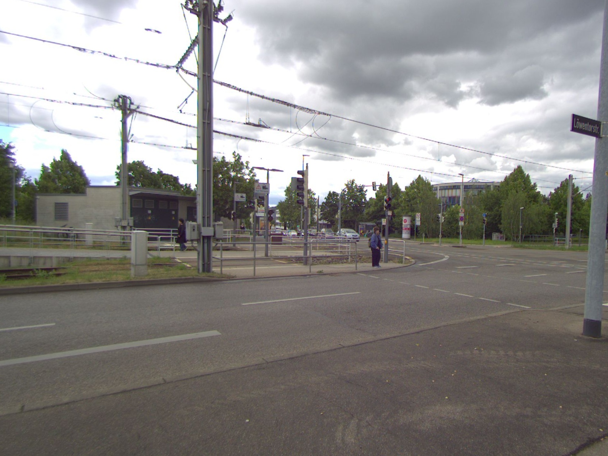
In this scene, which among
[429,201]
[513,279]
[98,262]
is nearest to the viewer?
[513,279]

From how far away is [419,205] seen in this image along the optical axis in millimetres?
61660

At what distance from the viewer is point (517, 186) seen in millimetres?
63083

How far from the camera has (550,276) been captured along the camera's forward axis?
1189 centimetres

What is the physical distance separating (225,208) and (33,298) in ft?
87.4

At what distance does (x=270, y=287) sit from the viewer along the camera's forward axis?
362 inches

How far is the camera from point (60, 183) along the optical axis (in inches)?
1636

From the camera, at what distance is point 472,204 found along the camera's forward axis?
178 ft

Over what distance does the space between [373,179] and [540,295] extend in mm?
33913

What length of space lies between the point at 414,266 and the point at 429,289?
18.2 ft

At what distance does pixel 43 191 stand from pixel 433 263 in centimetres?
2902

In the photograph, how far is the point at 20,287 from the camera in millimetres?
8365

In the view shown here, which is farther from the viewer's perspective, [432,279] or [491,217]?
[491,217]

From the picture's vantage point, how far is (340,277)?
1101 centimetres

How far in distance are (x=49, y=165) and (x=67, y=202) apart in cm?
1687

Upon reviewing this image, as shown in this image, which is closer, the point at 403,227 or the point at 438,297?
the point at 438,297

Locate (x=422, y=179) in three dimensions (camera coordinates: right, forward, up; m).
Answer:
(19.79, 61.83, 7.67)

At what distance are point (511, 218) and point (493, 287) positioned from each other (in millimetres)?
50444

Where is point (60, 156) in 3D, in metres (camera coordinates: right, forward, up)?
(-26.61, 42.98, 7.54)

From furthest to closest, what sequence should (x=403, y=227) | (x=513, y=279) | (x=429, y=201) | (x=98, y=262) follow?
(x=403, y=227) → (x=429, y=201) → (x=98, y=262) → (x=513, y=279)

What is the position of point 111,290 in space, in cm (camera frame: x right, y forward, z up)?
(-415, 837, -131)

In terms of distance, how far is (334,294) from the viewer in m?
8.25

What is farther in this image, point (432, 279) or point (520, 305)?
point (432, 279)
